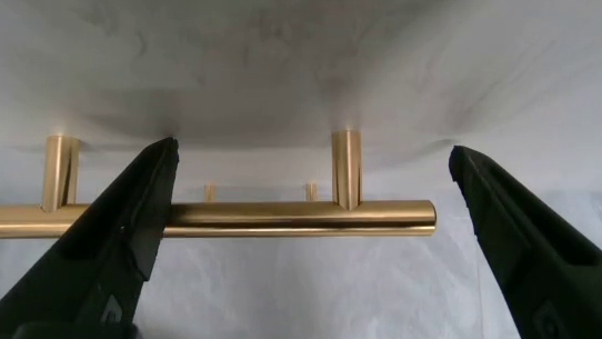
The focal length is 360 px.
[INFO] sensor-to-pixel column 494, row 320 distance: 20.3 in
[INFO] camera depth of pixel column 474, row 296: 20.5 in
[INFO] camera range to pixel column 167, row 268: 20.0 in
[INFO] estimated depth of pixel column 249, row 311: 19.9 in
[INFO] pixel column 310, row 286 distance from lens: 20.2 in
